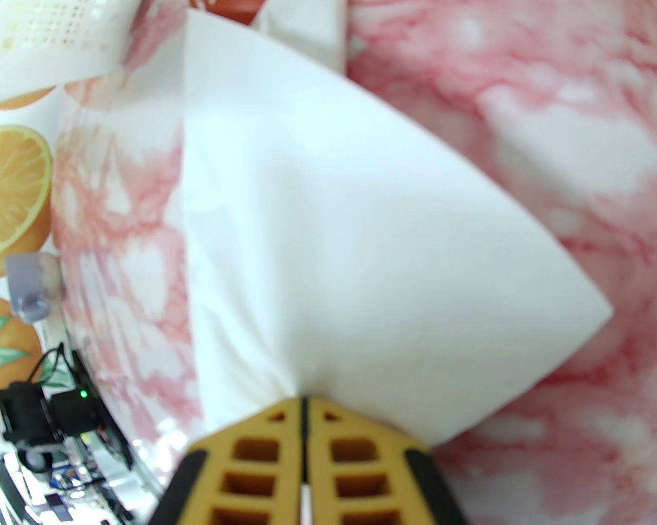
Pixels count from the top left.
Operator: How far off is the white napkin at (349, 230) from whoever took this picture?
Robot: I'd estimate 7.1 centimetres.
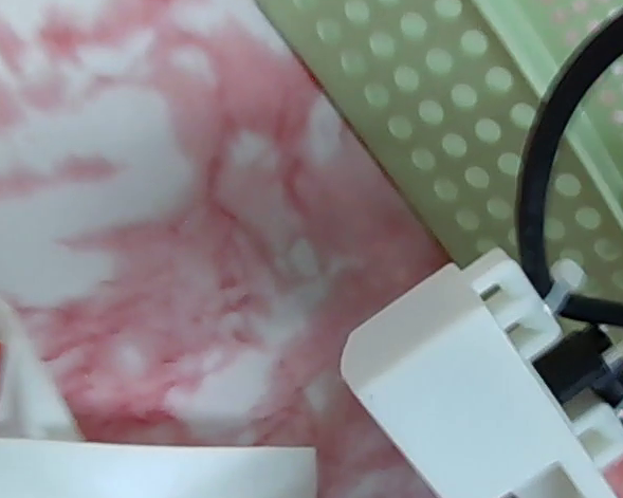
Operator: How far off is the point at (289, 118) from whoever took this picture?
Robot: I'd estimate 25.6 centimetres.
